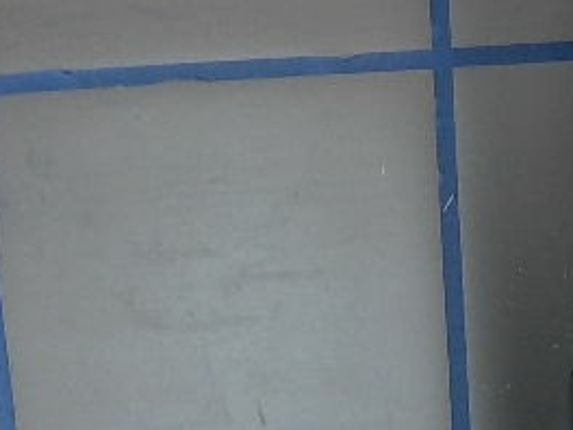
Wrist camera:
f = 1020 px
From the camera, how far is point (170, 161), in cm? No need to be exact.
53 cm.
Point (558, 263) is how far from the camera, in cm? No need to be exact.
51 cm.
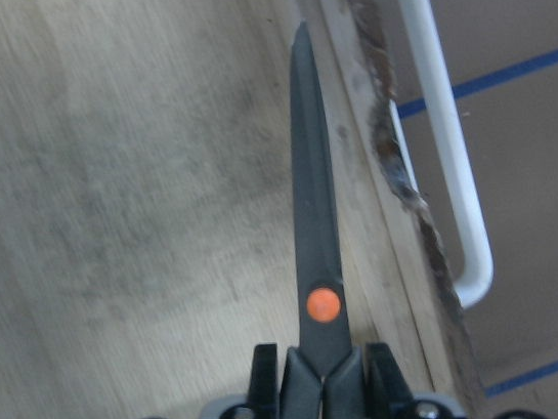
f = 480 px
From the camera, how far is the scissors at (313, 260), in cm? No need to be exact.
14 cm.
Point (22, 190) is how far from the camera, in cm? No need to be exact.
22 cm.
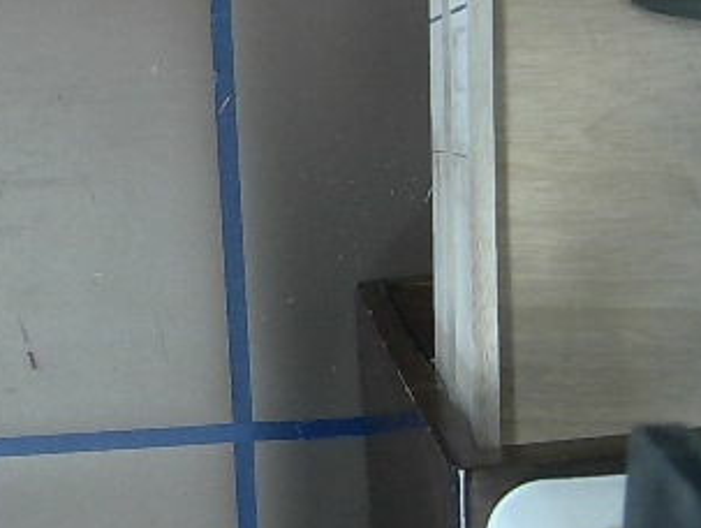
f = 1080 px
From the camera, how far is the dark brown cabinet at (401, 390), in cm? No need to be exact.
41 cm.
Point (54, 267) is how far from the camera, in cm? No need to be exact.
51 cm.
